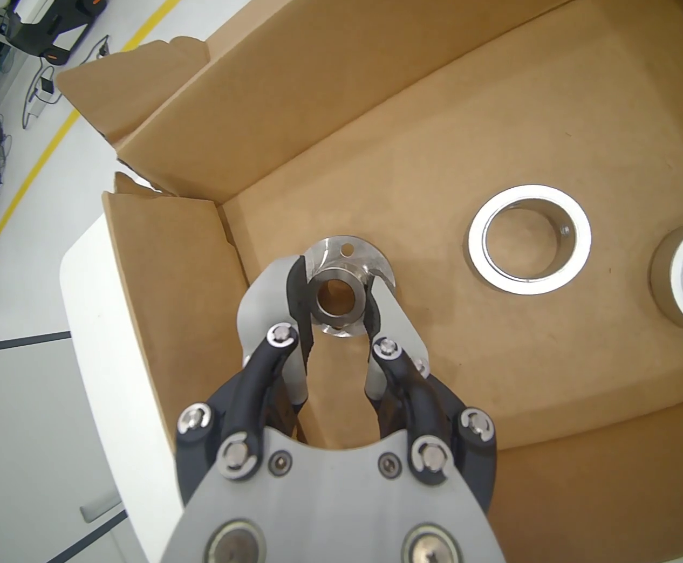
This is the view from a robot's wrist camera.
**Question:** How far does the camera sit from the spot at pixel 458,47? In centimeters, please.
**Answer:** 13 cm

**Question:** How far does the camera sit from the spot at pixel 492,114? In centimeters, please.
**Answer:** 13 cm

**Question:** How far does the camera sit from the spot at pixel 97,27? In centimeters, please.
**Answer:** 131 cm

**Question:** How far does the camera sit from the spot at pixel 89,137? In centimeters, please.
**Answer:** 129 cm

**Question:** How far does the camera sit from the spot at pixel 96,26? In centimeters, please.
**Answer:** 131 cm

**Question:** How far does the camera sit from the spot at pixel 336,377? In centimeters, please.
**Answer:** 16 cm

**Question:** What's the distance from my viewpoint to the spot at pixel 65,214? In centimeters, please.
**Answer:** 136 cm

